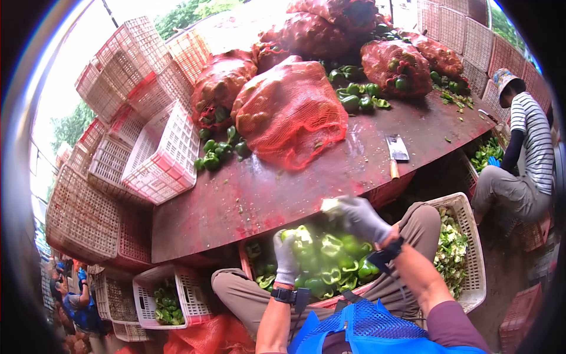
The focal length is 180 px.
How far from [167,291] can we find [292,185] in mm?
995

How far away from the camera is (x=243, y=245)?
0.709m

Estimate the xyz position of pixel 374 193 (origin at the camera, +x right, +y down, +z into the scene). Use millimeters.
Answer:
(332, 17, 648)

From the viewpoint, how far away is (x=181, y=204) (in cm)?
80.9

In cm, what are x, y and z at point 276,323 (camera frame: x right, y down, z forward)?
(-2.8, 31.4, 33.9)

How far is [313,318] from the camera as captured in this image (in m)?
0.343

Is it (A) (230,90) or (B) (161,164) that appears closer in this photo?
(B) (161,164)

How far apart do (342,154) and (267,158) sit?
30.6 centimetres

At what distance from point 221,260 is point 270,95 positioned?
93.0 centimetres

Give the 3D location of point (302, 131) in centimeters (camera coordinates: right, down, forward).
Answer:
(6.0, -25.9, 78.5)

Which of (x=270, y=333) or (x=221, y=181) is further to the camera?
(x=221, y=181)

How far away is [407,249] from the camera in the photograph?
31.9 centimetres

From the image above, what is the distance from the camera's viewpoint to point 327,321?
296mm

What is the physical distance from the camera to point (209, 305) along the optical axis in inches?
31.19

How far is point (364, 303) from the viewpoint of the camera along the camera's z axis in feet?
1.016

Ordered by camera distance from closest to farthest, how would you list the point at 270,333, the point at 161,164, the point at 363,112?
the point at 270,333
the point at 161,164
the point at 363,112

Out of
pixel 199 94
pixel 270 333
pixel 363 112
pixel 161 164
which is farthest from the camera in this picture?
pixel 199 94

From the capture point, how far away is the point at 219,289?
46.7 centimetres

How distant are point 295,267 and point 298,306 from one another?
10.6cm

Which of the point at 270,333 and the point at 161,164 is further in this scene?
the point at 161,164

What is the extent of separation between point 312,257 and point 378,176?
1.246ft

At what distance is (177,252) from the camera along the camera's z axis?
672mm

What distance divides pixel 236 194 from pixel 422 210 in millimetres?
683
